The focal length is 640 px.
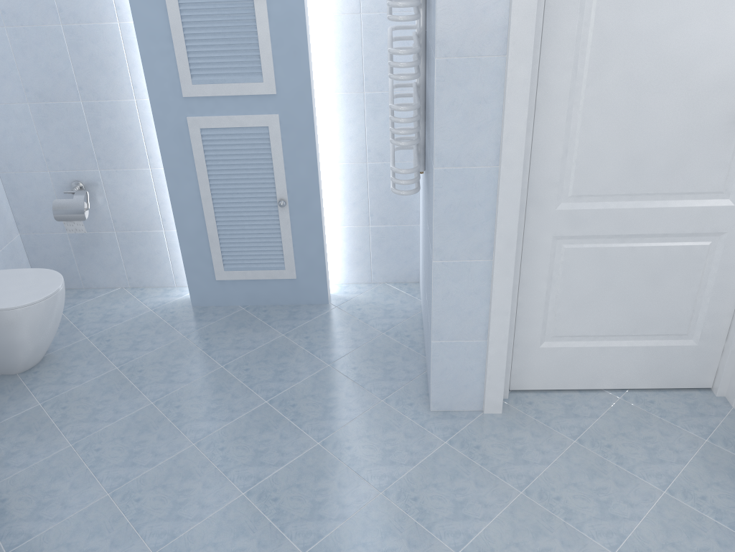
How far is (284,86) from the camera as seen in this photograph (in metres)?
2.68

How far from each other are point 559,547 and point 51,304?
2162mm

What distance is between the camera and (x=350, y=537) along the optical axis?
78.9 inches

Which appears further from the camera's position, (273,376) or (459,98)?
(273,376)

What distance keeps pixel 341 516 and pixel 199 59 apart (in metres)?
1.87

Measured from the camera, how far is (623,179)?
6.97ft

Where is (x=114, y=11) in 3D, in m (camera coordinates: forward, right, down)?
(2.74, -1.09, -1.14)

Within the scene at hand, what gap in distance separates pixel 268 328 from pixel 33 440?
1.08m

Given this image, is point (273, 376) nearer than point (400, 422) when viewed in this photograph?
No

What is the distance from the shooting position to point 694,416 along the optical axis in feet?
7.93

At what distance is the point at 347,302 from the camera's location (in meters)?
3.22

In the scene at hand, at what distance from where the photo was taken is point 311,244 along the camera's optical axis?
305 cm

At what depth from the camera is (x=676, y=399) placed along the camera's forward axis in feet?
8.21

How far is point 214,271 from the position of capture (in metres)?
3.13

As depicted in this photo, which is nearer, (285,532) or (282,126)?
(285,532)

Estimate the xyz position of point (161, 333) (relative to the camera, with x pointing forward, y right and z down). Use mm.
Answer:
(3045, -987, 273)

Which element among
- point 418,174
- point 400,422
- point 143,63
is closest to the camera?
point 418,174

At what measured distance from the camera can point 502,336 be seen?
7.52 feet

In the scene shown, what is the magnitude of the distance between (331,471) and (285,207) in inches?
49.2

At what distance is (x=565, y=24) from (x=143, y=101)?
1.93 meters

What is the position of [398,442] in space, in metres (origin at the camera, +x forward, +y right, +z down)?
(2.36, 0.11, 0.62)

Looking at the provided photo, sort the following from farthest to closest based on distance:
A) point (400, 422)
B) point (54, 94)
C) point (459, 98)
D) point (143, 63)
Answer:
point (54, 94)
point (143, 63)
point (400, 422)
point (459, 98)

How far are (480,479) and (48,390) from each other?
6.00 feet
